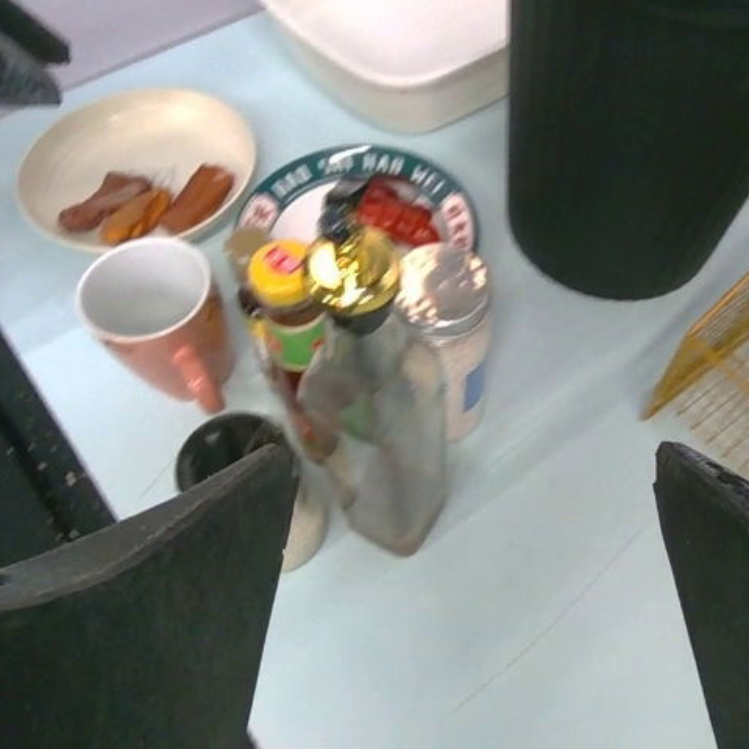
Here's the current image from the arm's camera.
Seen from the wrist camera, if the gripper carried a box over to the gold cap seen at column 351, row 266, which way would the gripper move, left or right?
left

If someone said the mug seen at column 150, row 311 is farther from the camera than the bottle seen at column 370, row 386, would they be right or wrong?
right

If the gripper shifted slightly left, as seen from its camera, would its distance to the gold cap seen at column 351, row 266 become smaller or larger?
smaller

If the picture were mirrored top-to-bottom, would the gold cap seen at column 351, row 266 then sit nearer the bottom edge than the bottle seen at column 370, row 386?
yes

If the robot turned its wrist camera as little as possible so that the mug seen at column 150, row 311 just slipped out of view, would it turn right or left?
right

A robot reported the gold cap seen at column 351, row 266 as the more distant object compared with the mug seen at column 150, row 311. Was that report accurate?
no

